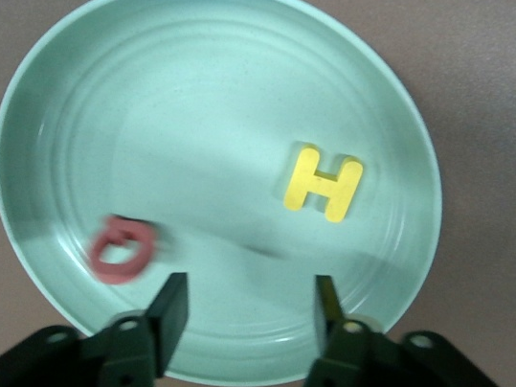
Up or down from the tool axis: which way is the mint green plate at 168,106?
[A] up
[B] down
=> A
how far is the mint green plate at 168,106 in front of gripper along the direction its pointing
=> 1.5 cm
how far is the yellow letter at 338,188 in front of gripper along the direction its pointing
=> 1.0 cm
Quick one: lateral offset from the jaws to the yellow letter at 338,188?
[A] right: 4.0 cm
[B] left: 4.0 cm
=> A
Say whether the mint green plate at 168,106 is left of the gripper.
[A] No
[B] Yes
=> B
